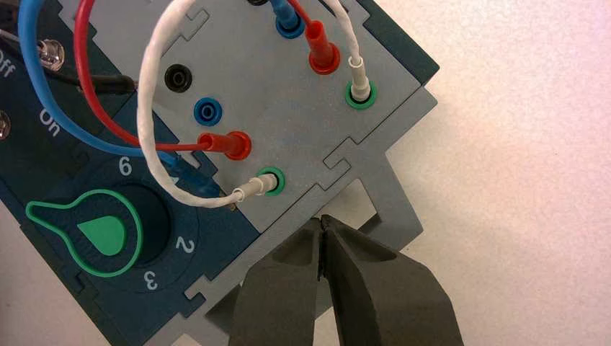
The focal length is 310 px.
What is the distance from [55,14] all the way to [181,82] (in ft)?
0.278

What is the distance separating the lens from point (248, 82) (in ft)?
0.471

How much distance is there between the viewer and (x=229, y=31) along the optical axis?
144mm

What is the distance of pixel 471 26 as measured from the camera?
202 millimetres

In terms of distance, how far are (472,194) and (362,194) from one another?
73 millimetres

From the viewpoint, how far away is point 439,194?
8.33 inches

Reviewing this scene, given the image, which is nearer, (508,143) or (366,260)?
(366,260)

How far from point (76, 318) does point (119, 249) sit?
21.3cm

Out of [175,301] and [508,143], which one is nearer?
[175,301]

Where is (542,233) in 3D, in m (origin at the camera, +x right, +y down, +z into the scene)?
(0.157, 0.041, 0.200)

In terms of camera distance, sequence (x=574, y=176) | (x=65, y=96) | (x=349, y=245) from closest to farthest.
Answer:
(x=349, y=245) → (x=65, y=96) → (x=574, y=176)

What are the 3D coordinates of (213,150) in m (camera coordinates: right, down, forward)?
(-0.035, -0.008, 0.120)

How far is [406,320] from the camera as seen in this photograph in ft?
0.229

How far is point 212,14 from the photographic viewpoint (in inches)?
5.73

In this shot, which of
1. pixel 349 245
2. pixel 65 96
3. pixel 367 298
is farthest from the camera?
pixel 65 96

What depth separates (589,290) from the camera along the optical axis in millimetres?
196

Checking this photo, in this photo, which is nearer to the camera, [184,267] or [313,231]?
[313,231]

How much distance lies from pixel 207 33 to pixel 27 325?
1.105 ft

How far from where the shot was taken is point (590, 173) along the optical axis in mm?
193

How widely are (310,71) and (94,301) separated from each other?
0.168 metres

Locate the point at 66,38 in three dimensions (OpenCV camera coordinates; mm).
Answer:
(-127, -71, 163)

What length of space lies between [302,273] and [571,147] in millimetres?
209

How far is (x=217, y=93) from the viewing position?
0.482 ft
